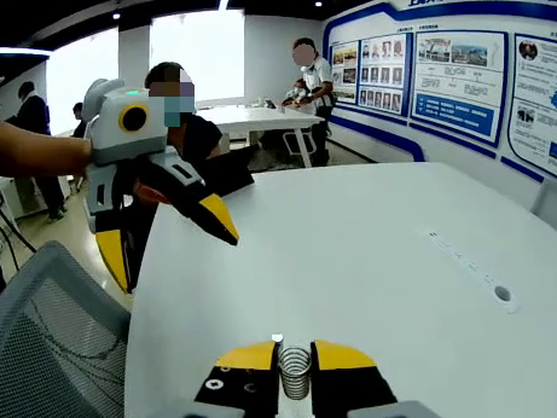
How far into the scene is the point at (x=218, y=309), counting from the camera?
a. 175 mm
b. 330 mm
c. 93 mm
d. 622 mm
b
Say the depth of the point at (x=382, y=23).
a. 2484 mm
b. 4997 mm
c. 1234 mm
a
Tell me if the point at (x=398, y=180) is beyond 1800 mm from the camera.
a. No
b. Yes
a
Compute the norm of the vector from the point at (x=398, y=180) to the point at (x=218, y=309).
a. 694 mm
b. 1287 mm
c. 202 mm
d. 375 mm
a
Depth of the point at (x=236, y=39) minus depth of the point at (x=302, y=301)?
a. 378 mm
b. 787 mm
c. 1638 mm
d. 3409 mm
d
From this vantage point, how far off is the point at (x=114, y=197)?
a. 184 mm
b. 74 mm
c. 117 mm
a
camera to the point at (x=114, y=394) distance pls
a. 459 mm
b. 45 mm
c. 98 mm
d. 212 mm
d
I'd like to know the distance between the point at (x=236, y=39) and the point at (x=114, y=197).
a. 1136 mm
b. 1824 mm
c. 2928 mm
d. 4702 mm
d
